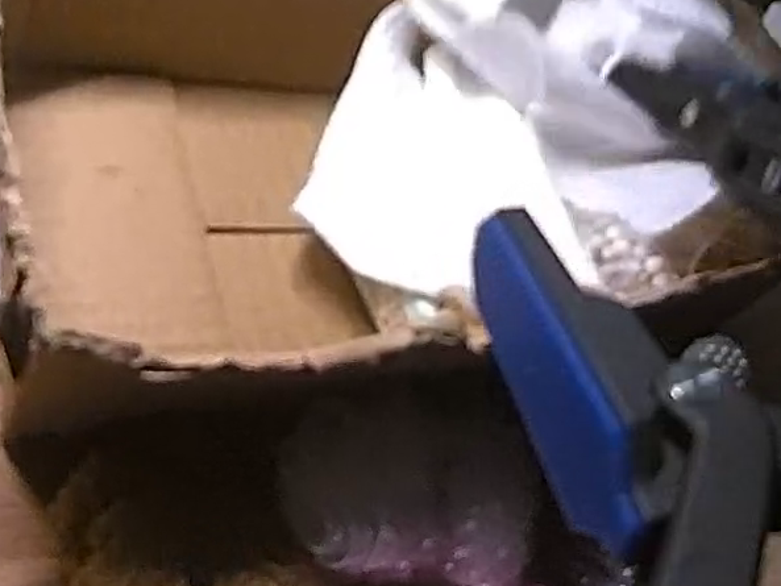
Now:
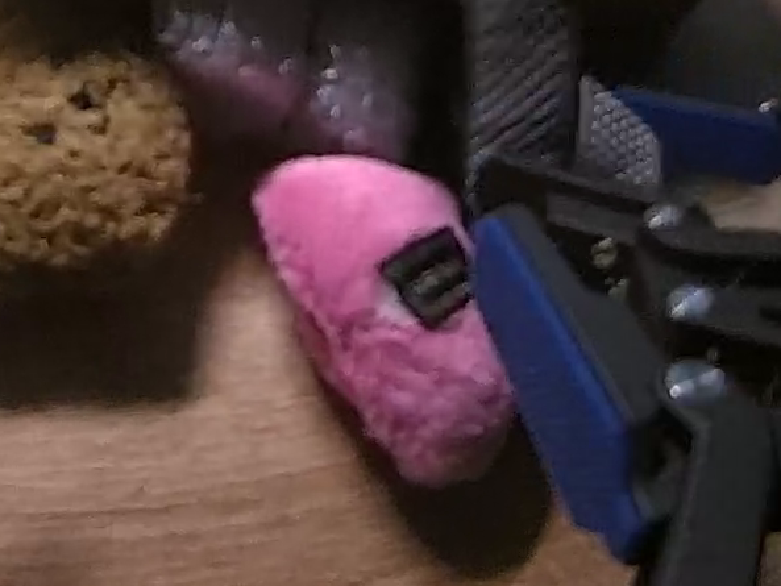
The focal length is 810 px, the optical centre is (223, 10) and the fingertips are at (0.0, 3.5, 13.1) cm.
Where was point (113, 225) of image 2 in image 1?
out of view
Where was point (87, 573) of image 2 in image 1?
out of view
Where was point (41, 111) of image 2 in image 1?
out of view
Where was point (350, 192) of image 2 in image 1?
out of view
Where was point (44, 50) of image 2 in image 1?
[176, 567]
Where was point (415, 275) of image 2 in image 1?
out of view
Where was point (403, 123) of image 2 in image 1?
[527, 558]
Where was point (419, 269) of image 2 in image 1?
out of view
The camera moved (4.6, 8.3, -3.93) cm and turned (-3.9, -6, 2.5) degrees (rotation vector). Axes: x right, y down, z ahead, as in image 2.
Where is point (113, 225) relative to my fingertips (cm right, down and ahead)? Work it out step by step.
In image 1: out of view, so can't triangulate
Estimated depth ≈ 14.3 cm
Right of the camera = (x - centre x) * depth / focal length = (113 - 223) * 14.3 / 810 = -1.9 cm
Down from the camera = (y - centre y) * depth / focal length = (225 - 10) * 14.3 / 810 = 3.8 cm
From the fingertips = (right, down, depth) - fingertips = (-1.9, 3.8, 14.3) - (0.0, 3.5, 13.1) = (-1.9, 0.3, 1.2) cm
Would closing now pinch that exact spot? maybe
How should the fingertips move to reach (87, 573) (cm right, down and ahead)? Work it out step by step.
In image 1: out of view, so can't triangulate
Estimated depth ≈ 11.6 cm
Right of the camera ≈ -2.4 cm
Down from the camera ≈ 9.9 cm
From the fingertips = (right, down, depth) - fingertips = (-2.4, 9.9, 11.6) - (0.0, 3.5, 13.1) = (-2.4, 6.4, -1.5) cm
Would closing now pinch that exact spot? no
